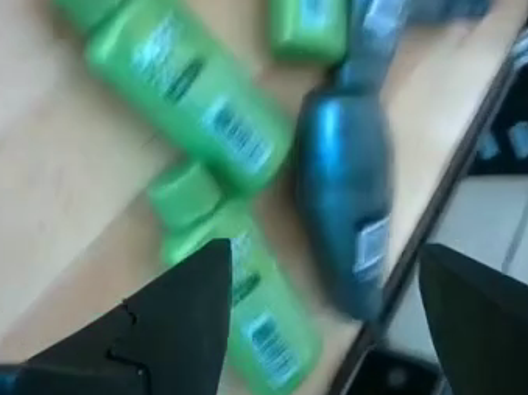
The fingertips would draw level with the green PERT bottle located at column 154, row 53 after a forward move of 72 millimeters.
Measured left/right from the fingertips, the green PERT bottle located at column 154, row 53 sits 52 millimeters left.
To bring the jaws onto the green PERT bottle located at column 154, row 53 vertically in the wrist view, the gripper should travel 36 millimeters up.
